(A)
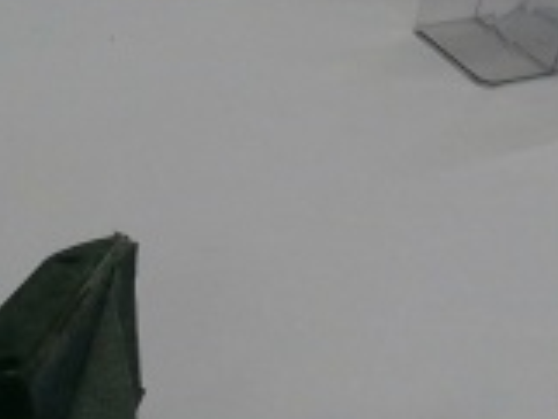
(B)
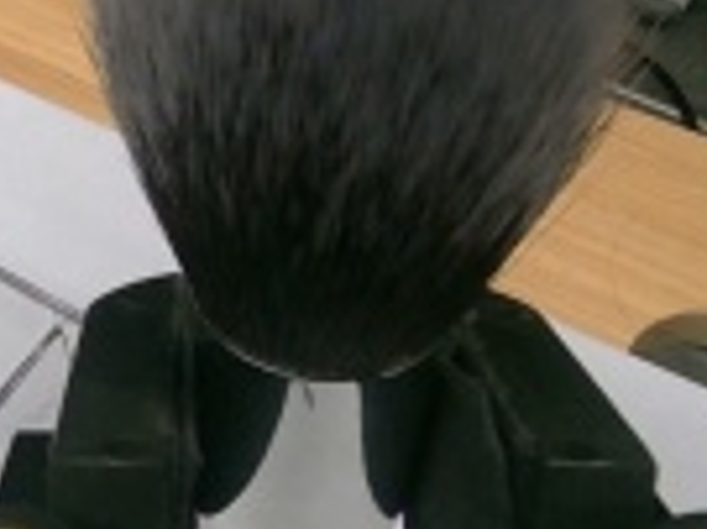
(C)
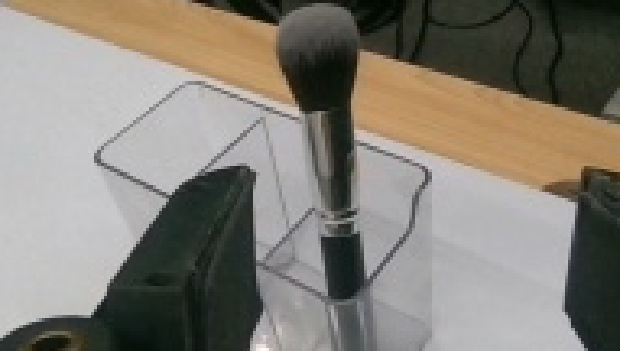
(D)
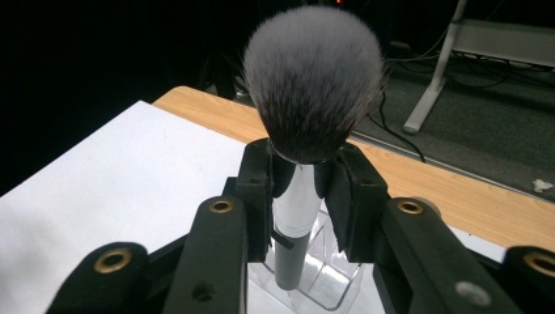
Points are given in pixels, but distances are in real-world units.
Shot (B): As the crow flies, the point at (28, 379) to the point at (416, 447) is 10.2 cm.
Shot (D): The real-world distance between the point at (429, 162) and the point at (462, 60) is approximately 92.9 cm.
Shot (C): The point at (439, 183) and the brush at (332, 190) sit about 14.1 cm from each other.
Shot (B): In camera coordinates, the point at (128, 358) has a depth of 8.9 cm.
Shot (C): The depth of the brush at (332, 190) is 27.3 cm.
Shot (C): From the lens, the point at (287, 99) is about 50.8 cm away.
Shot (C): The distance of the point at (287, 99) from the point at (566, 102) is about 119.0 cm.
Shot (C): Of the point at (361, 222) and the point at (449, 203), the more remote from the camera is the point at (449, 203).
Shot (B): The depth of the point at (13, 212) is 31.7 cm.
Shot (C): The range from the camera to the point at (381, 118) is 48.1 cm.
